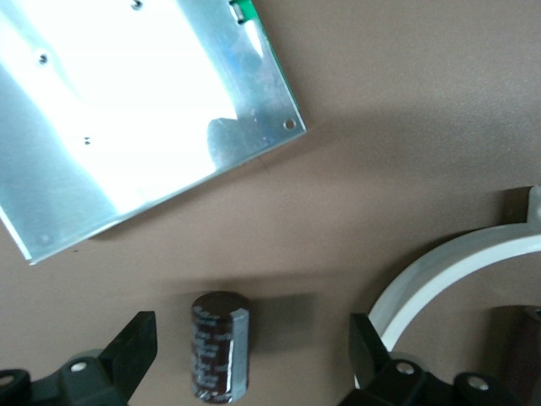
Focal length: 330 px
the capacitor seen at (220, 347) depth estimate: 15 cm
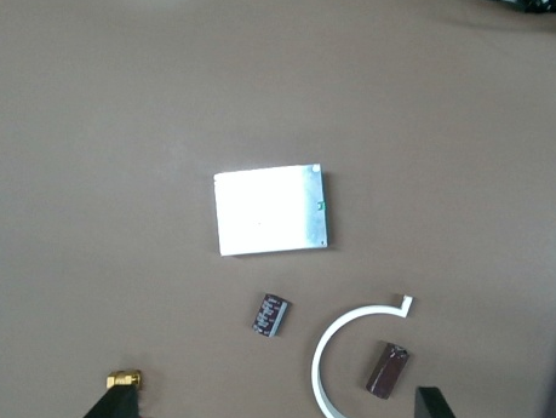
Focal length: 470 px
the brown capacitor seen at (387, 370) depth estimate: 54 cm
